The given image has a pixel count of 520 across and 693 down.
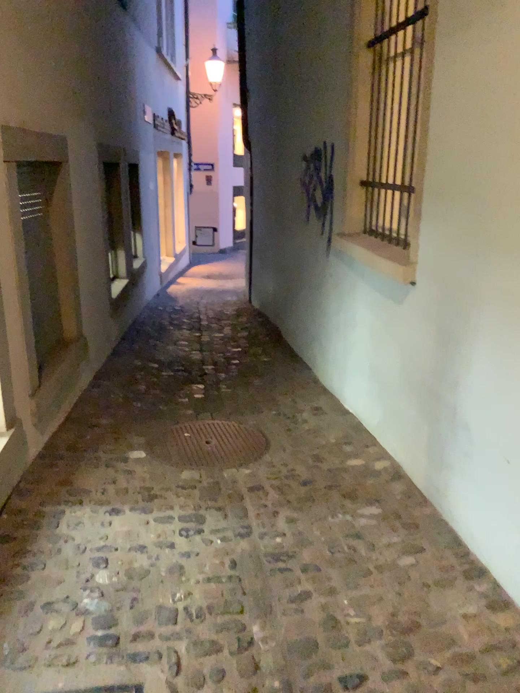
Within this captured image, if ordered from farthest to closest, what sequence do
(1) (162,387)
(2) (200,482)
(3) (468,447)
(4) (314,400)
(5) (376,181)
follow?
(1) (162,387)
(4) (314,400)
(5) (376,181)
(2) (200,482)
(3) (468,447)

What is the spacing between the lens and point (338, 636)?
183 centimetres

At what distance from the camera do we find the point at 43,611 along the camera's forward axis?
6.25 ft

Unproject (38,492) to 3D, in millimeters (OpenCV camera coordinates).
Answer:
(-1013, 706, 2643)

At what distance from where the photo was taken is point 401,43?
3.10 meters

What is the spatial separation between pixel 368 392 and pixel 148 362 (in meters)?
2.13

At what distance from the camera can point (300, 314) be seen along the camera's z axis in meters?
5.00

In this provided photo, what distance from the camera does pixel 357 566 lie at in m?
2.17

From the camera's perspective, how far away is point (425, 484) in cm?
264

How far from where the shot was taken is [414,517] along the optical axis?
2465 millimetres

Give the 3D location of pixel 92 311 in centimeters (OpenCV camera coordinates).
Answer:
(-122, -20, 422)

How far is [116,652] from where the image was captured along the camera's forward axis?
175cm

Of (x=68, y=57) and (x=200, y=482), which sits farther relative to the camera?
(x=68, y=57)

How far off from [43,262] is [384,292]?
6.34ft

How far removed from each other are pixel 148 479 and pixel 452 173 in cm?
196

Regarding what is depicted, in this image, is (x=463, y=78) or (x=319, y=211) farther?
(x=319, y=211)

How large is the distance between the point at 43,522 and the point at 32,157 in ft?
5.82

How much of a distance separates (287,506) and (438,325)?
105 cm

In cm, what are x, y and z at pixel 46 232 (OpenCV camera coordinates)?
(-124, -62, 336)

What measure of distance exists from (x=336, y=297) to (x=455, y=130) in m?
1.91

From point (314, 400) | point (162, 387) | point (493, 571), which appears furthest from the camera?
point (162, 387)

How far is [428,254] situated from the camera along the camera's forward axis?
2.55m

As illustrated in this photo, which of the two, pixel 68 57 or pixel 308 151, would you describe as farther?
pixel 308 151
